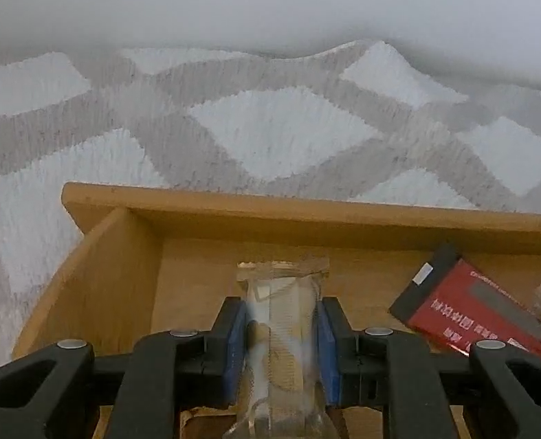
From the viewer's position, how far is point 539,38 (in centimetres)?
38.5

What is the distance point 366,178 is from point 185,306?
128mm

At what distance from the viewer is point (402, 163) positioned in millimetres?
283

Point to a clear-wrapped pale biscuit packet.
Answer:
(281, 365)

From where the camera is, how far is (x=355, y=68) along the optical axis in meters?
0.361

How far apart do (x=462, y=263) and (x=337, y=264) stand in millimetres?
51

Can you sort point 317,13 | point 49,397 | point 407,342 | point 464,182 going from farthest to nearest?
point 317,13
point 464,182
point 407,342
point 49,397

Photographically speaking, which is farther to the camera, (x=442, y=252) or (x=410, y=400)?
(x=442, y=252)

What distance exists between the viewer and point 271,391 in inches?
4.91

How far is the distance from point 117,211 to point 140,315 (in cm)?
4.2

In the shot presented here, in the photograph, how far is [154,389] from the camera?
8.0cm

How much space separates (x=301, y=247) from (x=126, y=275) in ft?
0.231

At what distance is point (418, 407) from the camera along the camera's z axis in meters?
0.074

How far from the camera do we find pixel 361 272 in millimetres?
205

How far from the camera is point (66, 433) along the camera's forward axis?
0.075m

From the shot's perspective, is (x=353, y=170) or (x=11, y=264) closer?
(x=11, y=264)

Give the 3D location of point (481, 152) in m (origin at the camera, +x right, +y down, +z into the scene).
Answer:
(0.130, -0.040, 0.297)

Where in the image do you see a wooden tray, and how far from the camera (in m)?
(357, 214), 0.206 m

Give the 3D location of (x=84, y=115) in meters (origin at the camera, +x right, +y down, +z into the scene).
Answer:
(-0.110, -0.060, 0.286)
